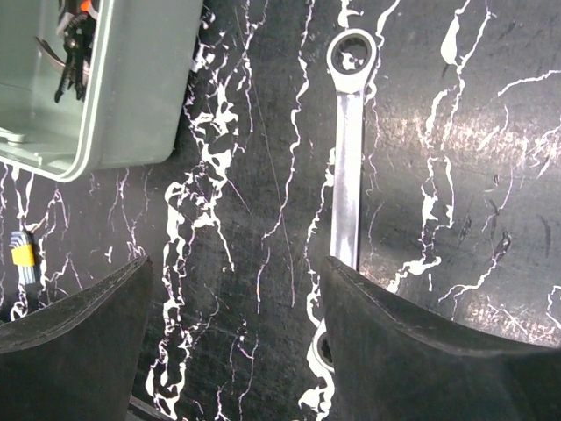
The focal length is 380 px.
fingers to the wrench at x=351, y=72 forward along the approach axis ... 0.146 m
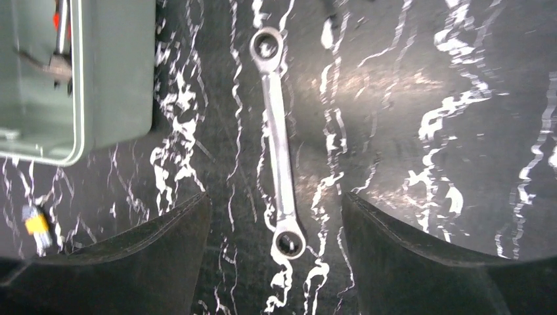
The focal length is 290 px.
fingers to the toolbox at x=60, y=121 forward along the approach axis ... 0.180 m
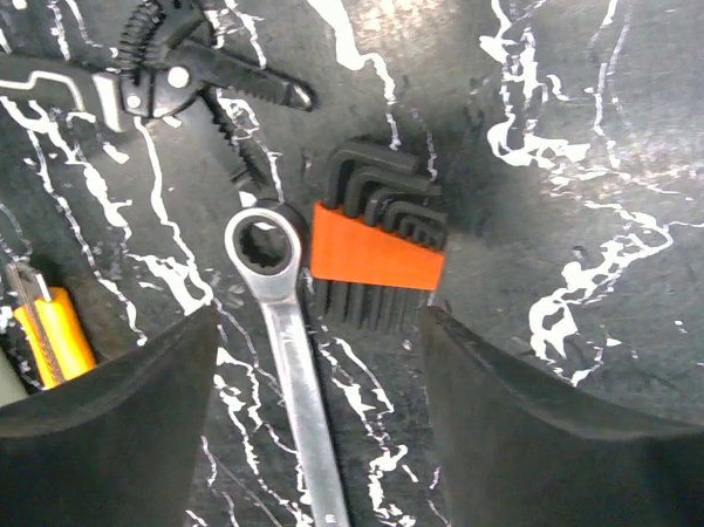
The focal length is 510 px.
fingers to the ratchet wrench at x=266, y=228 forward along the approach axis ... 0.060 m
